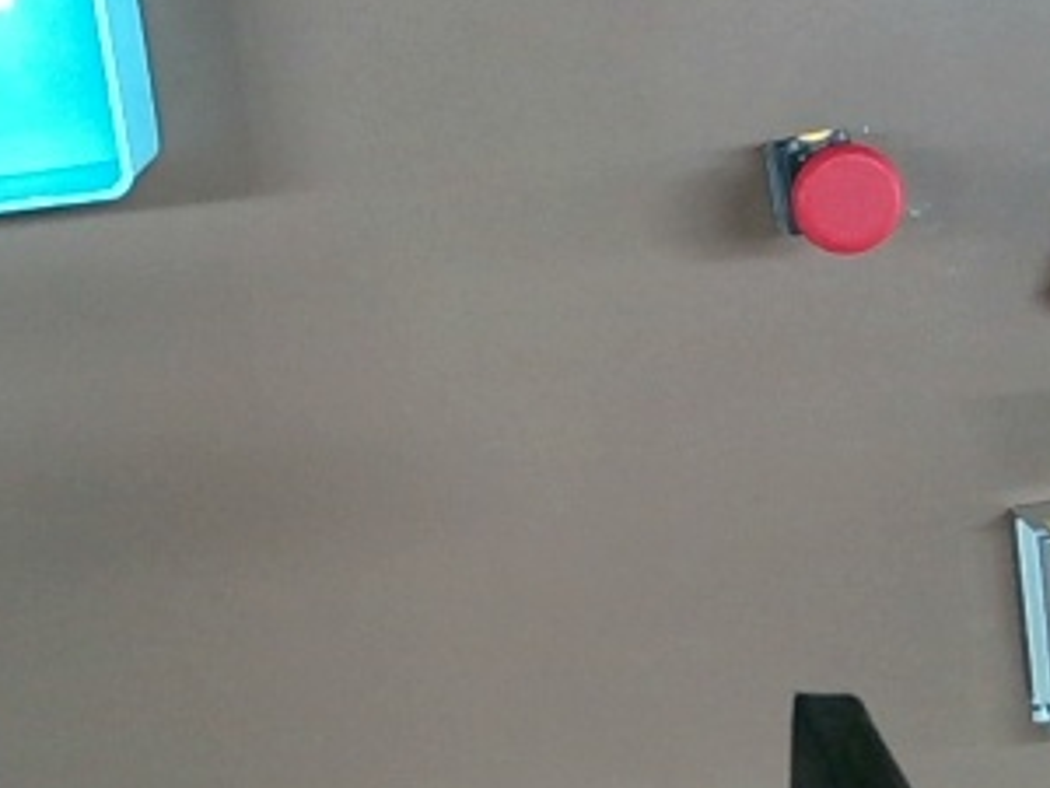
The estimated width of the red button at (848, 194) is 4 cm.
